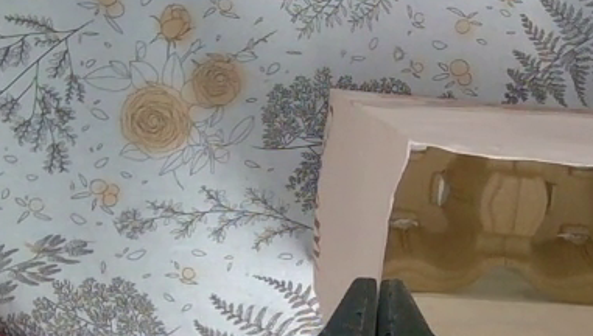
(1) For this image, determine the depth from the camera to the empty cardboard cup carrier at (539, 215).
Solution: Along the camera's viewing axis, the empty cardboard cup carrier at (539, 215) is 14.5 inches out.
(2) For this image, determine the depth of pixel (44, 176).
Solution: Along the camera's viewing axis, pixel (44, 176) is 16.0 inches out.
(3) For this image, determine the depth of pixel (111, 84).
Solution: Along the camera's viewing axis, pixel (111, 84) is 15.7 inches out.
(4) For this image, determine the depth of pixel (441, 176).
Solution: Along the camera's viewing axis, pixel (441, 176) is 14.6 inches out.
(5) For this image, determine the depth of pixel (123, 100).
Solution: Along the camera's viewing axis, pixel (123, 100) is 15.8 inches out.
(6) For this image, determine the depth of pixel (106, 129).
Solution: Along the camera's viewing axis, pixel (106, 129) is 15.9 inches out.
